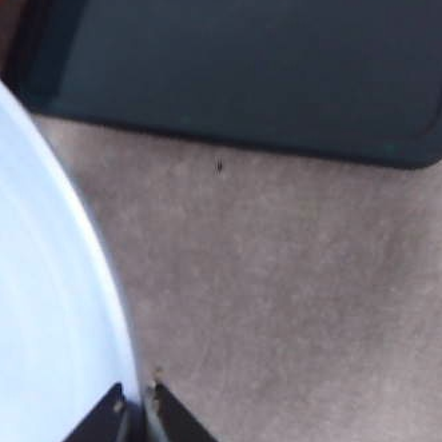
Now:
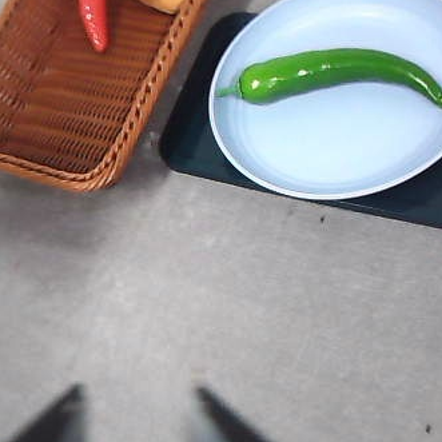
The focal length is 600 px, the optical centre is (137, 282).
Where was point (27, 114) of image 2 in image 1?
out of view
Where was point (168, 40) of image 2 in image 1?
out of view
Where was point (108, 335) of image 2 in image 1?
out of view
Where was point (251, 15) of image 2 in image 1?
out of view
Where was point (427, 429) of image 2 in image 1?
out of view
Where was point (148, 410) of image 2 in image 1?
out of view
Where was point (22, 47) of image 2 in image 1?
out of view
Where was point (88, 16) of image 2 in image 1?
out of view
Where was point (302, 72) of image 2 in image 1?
out of view
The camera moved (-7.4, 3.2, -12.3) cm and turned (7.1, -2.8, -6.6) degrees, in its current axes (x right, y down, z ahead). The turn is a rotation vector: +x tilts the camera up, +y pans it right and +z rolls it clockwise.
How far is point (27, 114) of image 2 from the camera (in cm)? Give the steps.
Match in image 1: out of view, so can't triangulate
Depth ≈ 58.4 cm
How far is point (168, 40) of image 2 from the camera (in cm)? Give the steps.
Match in image 1: out of view, so can't triangulate
Depth ≈ 49.2 cm
